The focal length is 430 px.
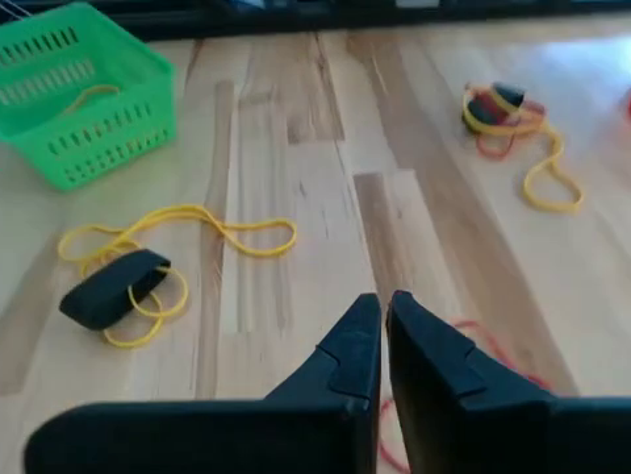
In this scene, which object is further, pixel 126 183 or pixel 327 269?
pixel 126 183

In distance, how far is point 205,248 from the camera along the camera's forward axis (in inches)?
10.50

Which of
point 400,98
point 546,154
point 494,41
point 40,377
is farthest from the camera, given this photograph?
point 494,41

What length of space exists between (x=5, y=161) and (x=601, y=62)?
0.517 m

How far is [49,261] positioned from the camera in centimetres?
26.6

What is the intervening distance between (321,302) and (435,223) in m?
0.093

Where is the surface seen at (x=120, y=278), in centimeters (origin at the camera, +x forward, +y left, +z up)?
(23.1, 10.2, -2.2)

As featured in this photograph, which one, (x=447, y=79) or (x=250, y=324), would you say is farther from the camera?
(x=447, y=79)

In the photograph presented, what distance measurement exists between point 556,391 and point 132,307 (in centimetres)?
22.3

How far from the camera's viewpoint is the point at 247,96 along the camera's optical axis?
371 millimetres

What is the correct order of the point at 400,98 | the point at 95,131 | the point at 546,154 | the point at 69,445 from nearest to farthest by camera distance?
the point at 69,445 < the point at 95,131 < the point at 546,154 < the point at 400,98

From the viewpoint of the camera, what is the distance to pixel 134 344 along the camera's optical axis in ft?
0.743

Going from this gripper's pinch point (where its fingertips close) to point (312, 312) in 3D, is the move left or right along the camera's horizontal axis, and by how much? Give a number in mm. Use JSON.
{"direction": "left", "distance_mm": 20}

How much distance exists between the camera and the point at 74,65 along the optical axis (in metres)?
0.376

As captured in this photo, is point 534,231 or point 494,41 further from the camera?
point 494,41

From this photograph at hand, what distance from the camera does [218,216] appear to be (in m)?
0.283

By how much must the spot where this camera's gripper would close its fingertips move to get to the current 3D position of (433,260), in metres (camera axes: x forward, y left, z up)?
(0.144, -0.052, 0.005)

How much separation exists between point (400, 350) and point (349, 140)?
26.2 cm

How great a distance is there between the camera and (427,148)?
1.041 ft

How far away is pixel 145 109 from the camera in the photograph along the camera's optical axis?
0.296 meters

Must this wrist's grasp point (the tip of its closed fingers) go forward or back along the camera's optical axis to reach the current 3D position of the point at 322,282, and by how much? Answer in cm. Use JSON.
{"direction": "forward", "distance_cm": 13.9}

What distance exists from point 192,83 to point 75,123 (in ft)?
0.464

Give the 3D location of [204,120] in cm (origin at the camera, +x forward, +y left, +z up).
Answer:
(35.2, 8.9, 9.4)

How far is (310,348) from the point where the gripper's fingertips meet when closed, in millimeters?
121

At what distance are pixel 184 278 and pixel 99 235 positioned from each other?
70 millimetres

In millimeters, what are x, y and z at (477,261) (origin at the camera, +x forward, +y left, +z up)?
(249, -98, -15)

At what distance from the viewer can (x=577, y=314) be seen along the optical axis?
22.3 cm
